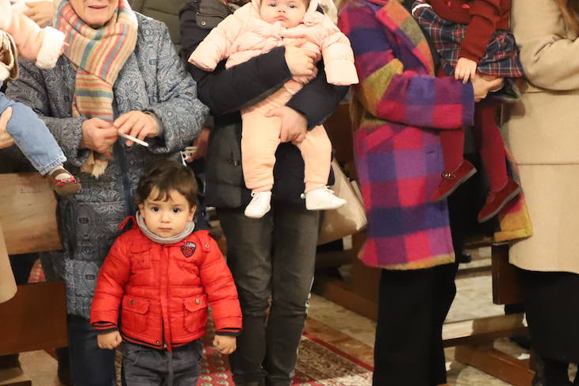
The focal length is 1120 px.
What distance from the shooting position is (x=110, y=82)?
10.7 feet

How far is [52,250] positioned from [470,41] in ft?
4.74

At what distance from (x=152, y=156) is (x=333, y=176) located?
1.97 ft

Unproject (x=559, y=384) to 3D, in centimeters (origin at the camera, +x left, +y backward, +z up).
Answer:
(-91, -390, -65)

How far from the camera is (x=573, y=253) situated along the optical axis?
3.73 meters

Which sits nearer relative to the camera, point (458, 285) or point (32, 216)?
point (32, 216)

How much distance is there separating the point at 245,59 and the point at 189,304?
760 mm

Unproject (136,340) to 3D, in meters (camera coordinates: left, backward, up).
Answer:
(0.45, -3.26, -0.43)

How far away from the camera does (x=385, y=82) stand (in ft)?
11.4

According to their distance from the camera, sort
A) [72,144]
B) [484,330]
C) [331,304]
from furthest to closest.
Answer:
[331,304] → [484,330] → [72,144]

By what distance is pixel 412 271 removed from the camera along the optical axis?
11.9 ft

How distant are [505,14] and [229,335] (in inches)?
52.2

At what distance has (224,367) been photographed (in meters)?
4.37

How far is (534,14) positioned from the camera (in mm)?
3625

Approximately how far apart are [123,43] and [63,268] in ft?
2.43

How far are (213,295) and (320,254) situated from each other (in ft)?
7.36

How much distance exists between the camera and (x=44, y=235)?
11.1 feet

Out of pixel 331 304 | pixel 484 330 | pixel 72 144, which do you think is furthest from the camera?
pixel 331 304

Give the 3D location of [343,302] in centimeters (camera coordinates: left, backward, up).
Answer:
(-25, -518, -50)

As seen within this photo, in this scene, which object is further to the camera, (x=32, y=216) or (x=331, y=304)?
(x=331, y=304)

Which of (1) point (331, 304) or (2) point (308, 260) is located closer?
(2) point (308, 260)

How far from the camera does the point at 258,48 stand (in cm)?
339

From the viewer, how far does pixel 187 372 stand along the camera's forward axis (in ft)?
10.9
